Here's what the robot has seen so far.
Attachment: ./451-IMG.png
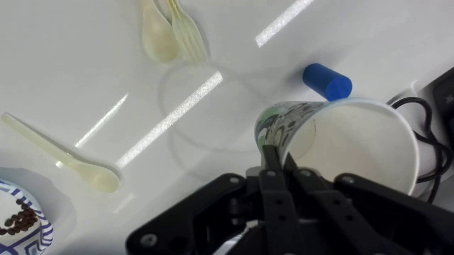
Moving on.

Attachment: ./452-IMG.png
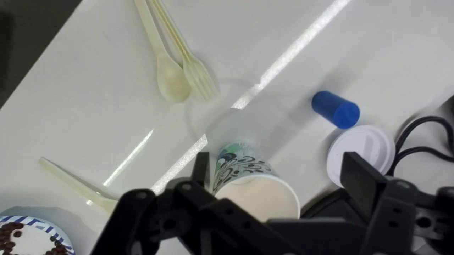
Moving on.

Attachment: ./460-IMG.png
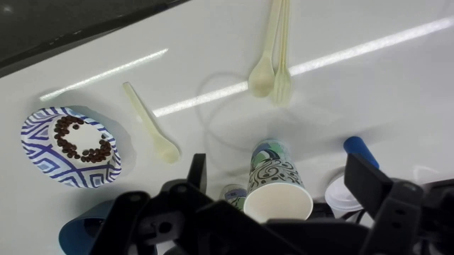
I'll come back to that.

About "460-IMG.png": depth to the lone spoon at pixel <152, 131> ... 41.0 centimetres
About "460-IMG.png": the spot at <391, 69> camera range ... 34.7 centimetres
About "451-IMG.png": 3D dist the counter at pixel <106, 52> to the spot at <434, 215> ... 29.4 centimetres
